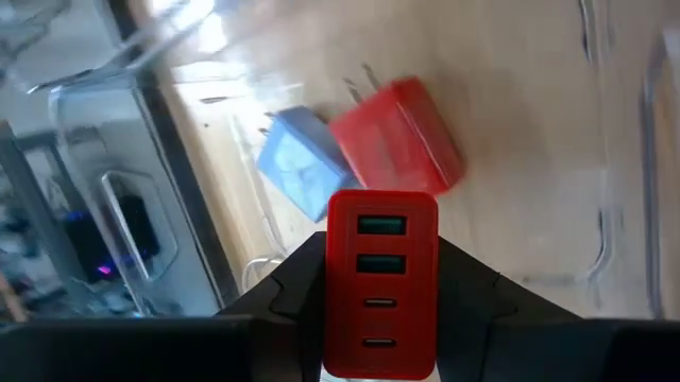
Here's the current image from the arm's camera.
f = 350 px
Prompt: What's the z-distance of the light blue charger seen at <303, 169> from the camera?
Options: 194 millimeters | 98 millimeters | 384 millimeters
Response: 194 millimeters

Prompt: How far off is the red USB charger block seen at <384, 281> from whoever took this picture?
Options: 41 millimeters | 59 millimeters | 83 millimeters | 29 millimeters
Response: 83 millimeters

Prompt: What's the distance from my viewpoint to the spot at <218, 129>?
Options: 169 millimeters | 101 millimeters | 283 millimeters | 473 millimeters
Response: 283 millimeters

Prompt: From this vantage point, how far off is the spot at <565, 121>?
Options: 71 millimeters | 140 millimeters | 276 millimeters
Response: 140 millimeters

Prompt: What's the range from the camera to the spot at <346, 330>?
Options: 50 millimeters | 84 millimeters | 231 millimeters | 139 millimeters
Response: 84 millimeters

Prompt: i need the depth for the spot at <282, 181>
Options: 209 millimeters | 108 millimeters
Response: 209 millimeters

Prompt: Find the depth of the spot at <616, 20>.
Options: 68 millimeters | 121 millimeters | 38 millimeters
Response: 121 millimeters

